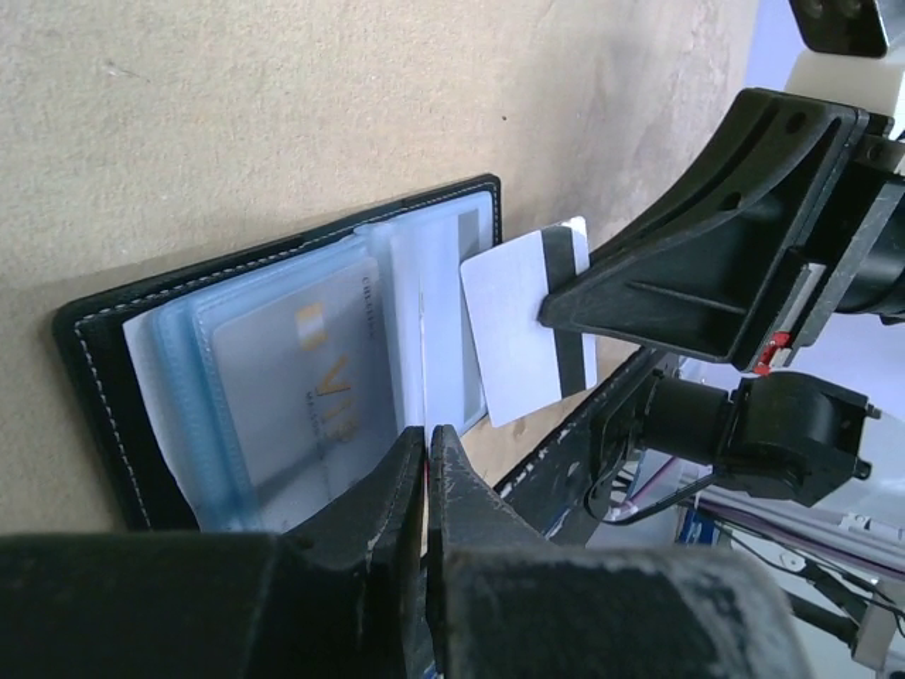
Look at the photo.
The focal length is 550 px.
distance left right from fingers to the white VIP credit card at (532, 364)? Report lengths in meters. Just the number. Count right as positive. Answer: 0.039
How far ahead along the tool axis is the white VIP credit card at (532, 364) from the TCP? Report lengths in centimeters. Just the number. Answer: 7.0
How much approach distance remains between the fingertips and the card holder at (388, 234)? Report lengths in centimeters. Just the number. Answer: 5.2
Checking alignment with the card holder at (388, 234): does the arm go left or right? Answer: left
